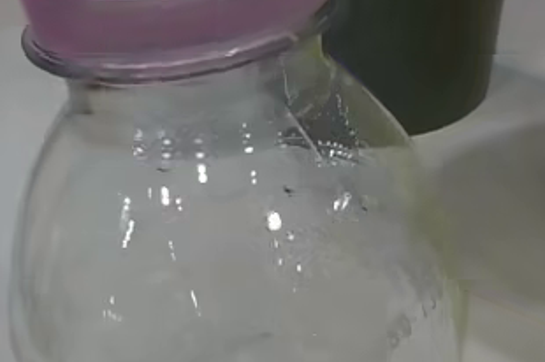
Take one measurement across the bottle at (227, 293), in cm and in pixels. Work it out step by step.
True size ≈ 21.6 cm
Edge pixels: (16, 352), (437, 236)
Size in the image = sqrt((437 - 16)^2 + (352 - 236)^2) = 437 px
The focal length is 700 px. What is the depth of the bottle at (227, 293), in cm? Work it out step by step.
Depth = focal length * true size / size in the image = 700 * 21.6 / 437 = 34.6 cm
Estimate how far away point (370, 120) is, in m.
0.43
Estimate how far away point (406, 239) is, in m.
0.36
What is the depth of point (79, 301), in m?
0.35
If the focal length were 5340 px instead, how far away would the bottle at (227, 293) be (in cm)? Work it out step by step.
Depth = focal length * true size / size in the image = 5340 * 21.6 / 437 = 263.9 cm
